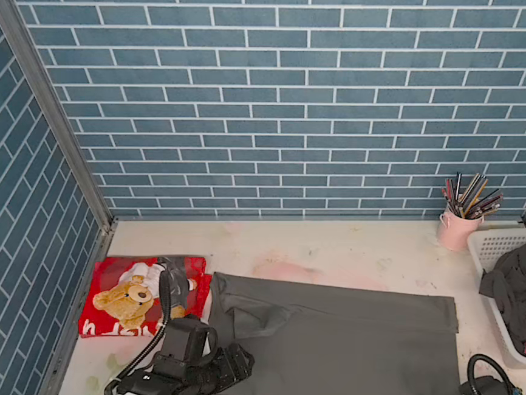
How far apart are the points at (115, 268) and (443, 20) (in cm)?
88.2
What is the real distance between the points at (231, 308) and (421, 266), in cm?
49.3
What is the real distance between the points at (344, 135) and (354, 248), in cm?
29.7
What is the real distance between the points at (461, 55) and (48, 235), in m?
0.971
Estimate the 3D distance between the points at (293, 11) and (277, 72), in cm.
12.7
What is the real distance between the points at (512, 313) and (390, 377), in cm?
28.6
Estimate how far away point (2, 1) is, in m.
0.814
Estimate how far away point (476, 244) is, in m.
1.050
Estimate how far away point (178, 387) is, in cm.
62.4
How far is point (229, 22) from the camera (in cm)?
87.2
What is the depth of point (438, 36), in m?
0.891
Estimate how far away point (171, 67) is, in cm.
94.4
